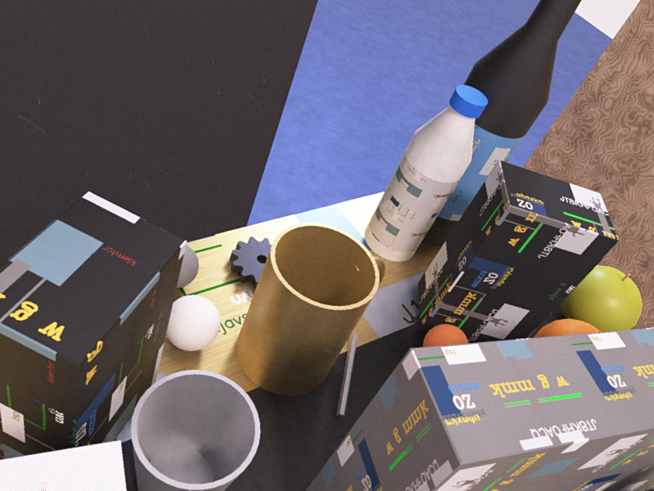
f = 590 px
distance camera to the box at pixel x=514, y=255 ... 48.4 centimetres.
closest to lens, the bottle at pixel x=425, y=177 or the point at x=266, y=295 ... The point at x=266, y=295.
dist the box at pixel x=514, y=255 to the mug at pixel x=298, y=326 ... 19.6 centimetres.
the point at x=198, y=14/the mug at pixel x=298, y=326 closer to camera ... The mug at pixel x=298, y=326.
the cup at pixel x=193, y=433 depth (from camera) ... 39.9 centimetres.
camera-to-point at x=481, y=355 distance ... 27.7 centimetres.
